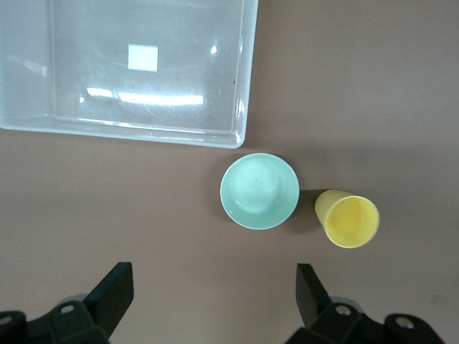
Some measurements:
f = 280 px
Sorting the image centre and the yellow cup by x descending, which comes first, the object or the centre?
the object
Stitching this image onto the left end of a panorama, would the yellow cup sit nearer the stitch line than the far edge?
yes
